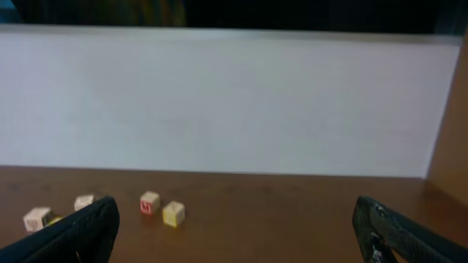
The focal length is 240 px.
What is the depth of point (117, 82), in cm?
59.0
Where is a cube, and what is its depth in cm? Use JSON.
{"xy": [174, 209], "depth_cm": 45.2}
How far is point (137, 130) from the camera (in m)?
0.625
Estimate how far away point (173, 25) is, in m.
0.584
